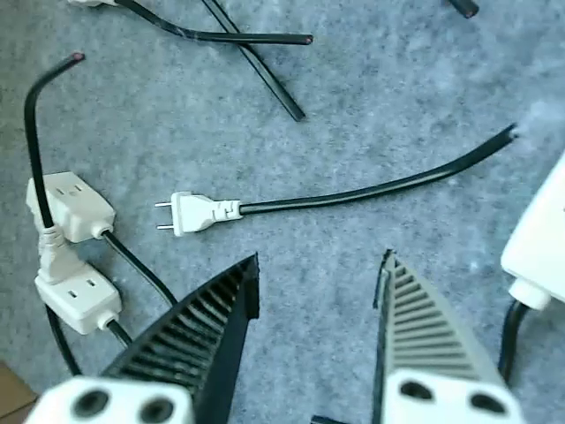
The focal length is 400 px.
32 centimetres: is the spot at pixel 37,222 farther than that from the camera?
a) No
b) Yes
a
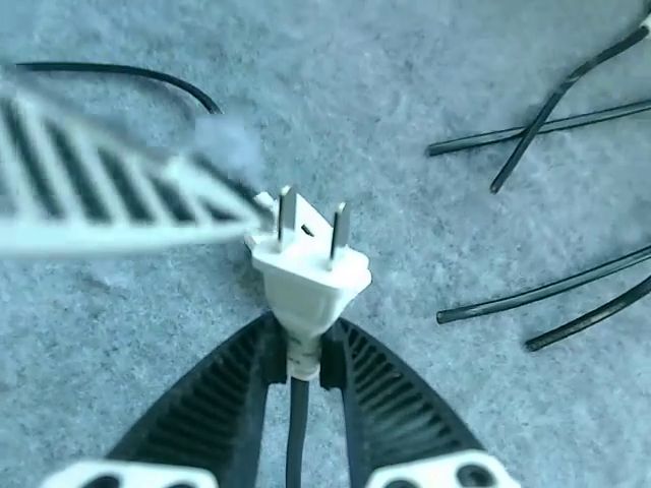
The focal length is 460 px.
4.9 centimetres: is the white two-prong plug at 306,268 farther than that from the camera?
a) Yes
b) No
a
